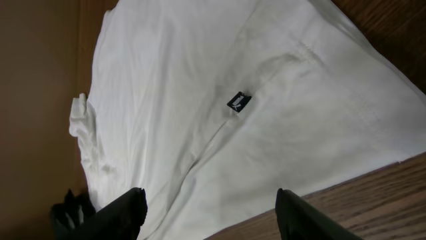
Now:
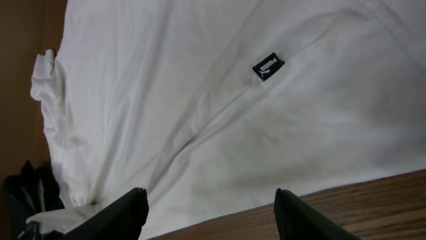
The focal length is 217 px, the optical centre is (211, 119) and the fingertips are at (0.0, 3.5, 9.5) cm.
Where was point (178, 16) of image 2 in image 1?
[174, 63]
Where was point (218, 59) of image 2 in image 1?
[204, 96]
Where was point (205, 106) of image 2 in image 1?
[199, 135]
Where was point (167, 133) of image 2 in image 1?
[174, 159]
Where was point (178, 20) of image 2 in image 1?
[174, 67]
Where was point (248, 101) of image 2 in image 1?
[230, 129]
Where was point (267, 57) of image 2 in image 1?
[235, 96]
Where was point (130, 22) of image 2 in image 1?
[140, 69]
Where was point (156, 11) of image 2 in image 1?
[157, 59]
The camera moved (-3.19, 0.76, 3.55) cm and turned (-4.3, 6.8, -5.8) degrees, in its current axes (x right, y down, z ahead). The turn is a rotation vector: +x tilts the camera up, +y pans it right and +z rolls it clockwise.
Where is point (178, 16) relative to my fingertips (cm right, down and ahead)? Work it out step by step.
In image 1: (174, 63)
Lens distortion: small
Without the rotation = (174, 63) rotated by (4.3, -6.8, 5.8) degrees = (153, 38)
Disparity in x = 153 - 178 = -25 px
Pixels from centre = 153 - 211 = -58 px
Depth = (focal length * move right - pixels from centre * move ahead) / disparity = (217 * (-3.19) - (-58) * 3.55) / (-25) = (-692.23 - (-205.9)) / (-25) = -486.33 / (-25) = 19.5 cm
Right of the camera = (x - centre x) * depth / focal length = (178 - 211) * 19.5 / 217 = -3.0 cm
Down from the camera = (y - centre y) * depth / focal length = (16 - 119) * 19.5 / 217 = -9.3 cm
Offset = (right, down, depth) - fingertips = (-3.0, -9.3, 19.5) - (0.0, 3.5, 9.5) = (-3.0, -12.8, 10.0) cm
Between the fingers? no
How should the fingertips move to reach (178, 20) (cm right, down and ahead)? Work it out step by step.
In image 1: (174, 67)
Lens distortion: small
Without the rotation = (174, 67) rotated by (4.3, -6.8, 5.8) degrees = (152, 43)
Disparity in x = 152 - 178 = -26 px
Pixels from centre = 152 - 211 = -59 px
Depth = (focal length * move right - pixels from centre * move ahead) / disparity = (217 * (-3.19) - (-59) * 3.55) / (-26) = (-692.23 - (-209.45)) / (-26) = -482.78 / (-26) = 18.6 cm
Right of the camera = (x - centre x) * depth / focal length = (178 - 211) * 18.6 / 217 = -2.8 cm
Down from the camera = (y - centre y) * depth / focal length = (20 - 119) * 18.6 / 217 = -8.5 cm
Offset = (right, down, depth) - fingertips = (-2.8, -8.5, 18.6) - (0.0, 3.5, 9.5) = (-2.8, -12.0, 9.1) cm
Between the fingers? no
